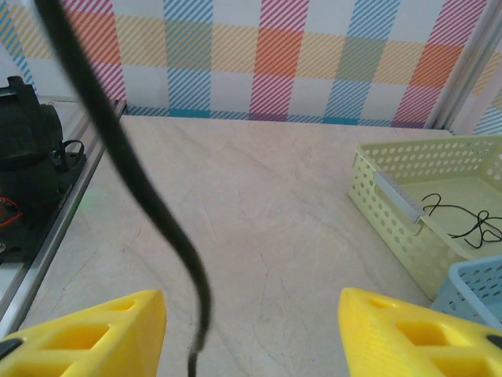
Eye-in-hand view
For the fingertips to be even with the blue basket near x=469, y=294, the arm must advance 0.115m.
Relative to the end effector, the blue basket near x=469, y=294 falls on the right.
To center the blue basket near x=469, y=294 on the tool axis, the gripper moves 0.175m right and 0.111m down.
